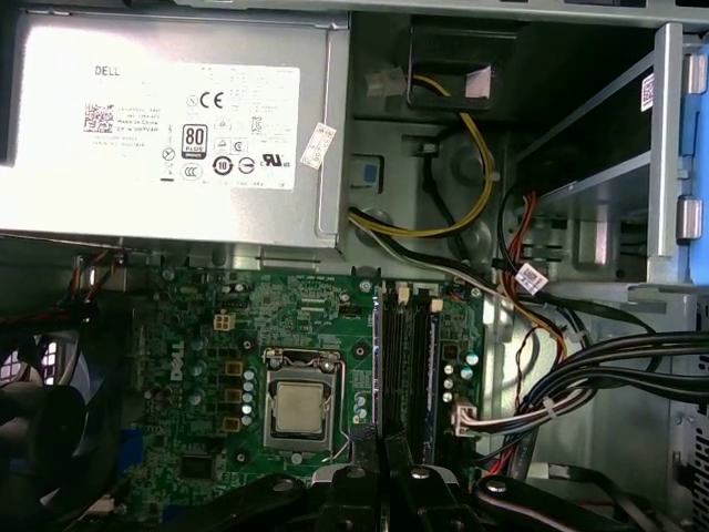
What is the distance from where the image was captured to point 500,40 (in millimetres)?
151

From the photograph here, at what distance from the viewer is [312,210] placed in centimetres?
15.0

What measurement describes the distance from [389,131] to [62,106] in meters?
0.202

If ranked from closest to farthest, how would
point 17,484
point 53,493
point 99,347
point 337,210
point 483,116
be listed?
point 337,210
point 17,484
point 53,493
point 99,347
point 483,116

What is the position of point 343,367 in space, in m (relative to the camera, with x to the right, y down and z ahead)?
(-0.005, 0.063, 0.286)

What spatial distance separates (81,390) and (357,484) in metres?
0.187

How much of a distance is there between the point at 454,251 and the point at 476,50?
0.161 m

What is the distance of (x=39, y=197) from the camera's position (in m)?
0.152

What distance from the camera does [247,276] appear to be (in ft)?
0.960

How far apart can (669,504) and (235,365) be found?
31.2 centimetres

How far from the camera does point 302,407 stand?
0.284m

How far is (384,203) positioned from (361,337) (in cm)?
9.2

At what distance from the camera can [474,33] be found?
15.0 centimetres

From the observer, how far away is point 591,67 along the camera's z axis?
185 millimetres

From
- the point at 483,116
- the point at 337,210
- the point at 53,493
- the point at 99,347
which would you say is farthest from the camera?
the point at 483,116

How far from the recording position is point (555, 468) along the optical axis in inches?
9.58

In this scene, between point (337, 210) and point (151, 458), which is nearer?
point (337, 210)

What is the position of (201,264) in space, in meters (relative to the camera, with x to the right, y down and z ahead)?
(-0.102, -0.004, 0.295)

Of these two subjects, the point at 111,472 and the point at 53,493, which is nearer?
the point at 53,493

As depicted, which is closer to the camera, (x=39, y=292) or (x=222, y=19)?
(x=222, y=19)

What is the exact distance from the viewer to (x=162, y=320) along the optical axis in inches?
11.48

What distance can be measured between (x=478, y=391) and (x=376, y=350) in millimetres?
72

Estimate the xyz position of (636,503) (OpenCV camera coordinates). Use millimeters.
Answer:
(191, 157, 293)
